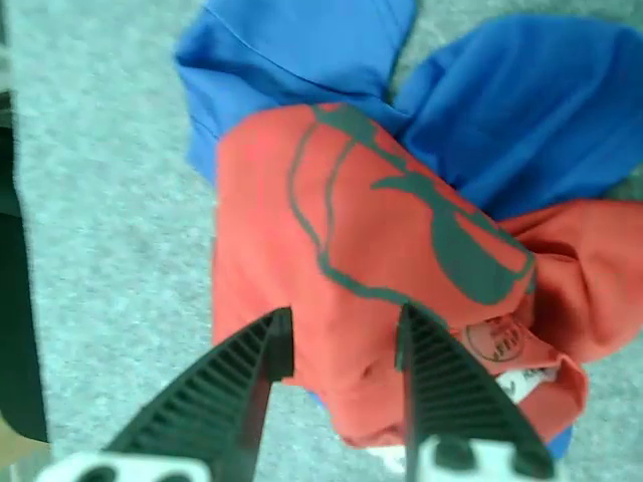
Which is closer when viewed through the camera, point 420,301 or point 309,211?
point 420,301

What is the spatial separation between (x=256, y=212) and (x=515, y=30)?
134 millimetres

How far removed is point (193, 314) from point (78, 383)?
114 millimetres

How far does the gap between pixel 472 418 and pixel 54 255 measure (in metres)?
0.316

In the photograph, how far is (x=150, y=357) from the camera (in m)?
0.300

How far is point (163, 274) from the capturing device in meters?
0.289

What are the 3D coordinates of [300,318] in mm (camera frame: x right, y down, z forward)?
(-7, 27, 162)

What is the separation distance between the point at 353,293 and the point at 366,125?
0.251 ft

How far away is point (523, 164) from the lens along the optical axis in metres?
0.199

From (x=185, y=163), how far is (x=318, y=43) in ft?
0.346

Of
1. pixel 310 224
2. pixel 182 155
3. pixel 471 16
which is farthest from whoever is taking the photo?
pixel 182 155

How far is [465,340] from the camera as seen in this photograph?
149mm

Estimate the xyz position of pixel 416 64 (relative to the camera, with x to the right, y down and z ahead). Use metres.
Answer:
(0.047, -0.087, 0.222)

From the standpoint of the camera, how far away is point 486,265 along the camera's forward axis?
152 mm

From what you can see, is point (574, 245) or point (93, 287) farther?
point (93, 287)

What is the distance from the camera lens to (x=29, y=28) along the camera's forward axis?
303 mm

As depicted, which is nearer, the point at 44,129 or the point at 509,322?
the point at 509,322

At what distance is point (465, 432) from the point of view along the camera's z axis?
8.2 centimetres

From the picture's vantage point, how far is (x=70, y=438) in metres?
0.334

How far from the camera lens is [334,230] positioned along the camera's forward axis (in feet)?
0.513

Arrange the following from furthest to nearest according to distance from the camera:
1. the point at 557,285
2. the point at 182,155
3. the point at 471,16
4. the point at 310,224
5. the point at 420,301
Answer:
1. the point at 182,155
2. the point at 471,16
3. the point at 557,285
4. the point at 310,224
5. the point at 420,301

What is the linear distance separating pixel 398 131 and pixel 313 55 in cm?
6.4

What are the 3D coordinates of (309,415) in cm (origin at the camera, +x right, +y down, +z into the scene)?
(-0.6, 10.2, 26.7)
